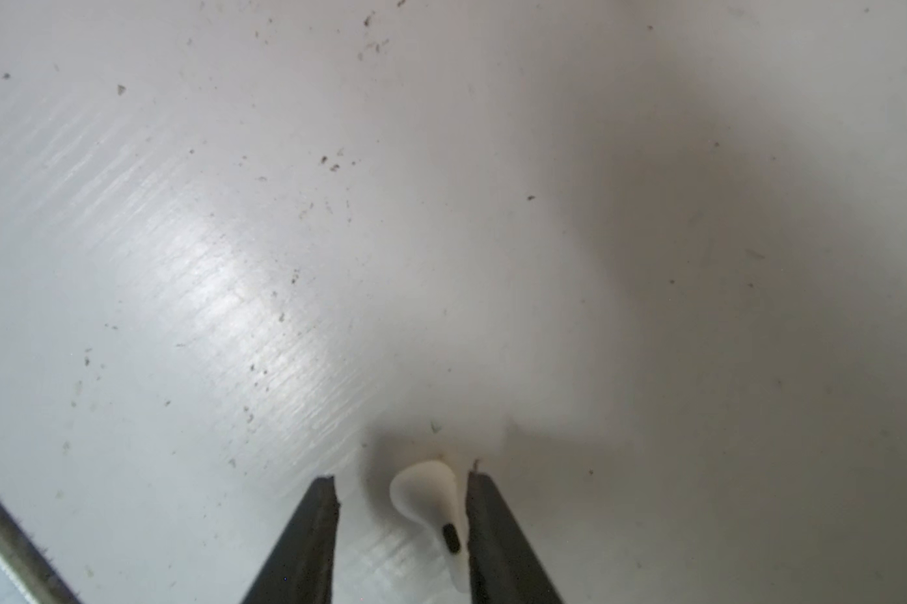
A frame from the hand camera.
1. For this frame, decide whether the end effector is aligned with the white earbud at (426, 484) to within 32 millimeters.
Yes.
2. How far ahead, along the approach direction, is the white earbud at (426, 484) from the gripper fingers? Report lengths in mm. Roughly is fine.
13 millimeters.
